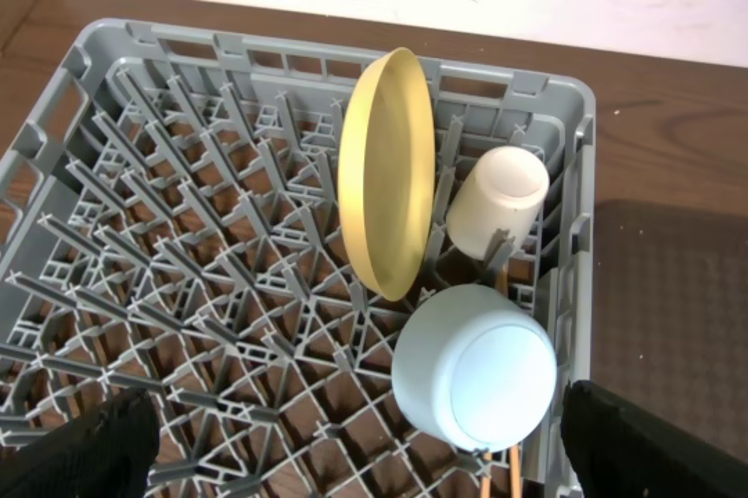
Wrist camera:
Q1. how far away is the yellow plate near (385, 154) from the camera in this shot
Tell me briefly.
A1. Somewhere near 0.372m.

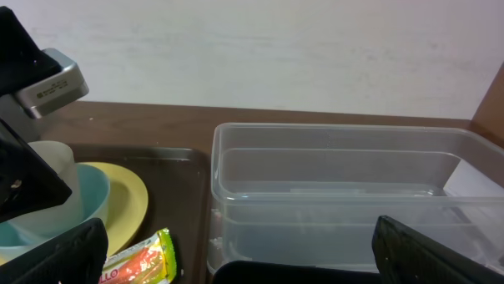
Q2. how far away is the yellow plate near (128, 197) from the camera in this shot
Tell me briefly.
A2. Somewhere near 0.333m.

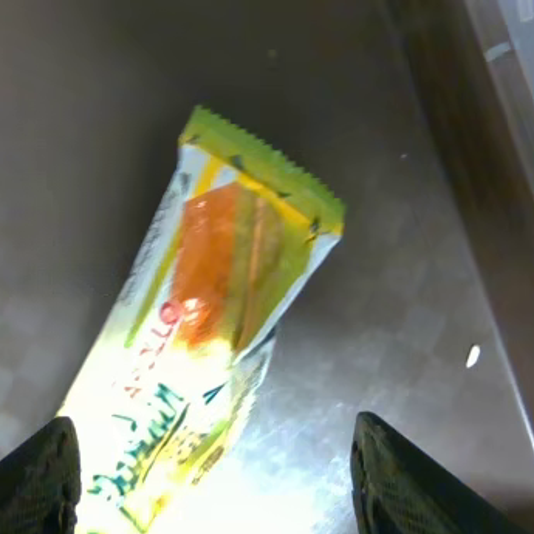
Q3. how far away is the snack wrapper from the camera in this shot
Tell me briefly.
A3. Somewhere near 0.126m.

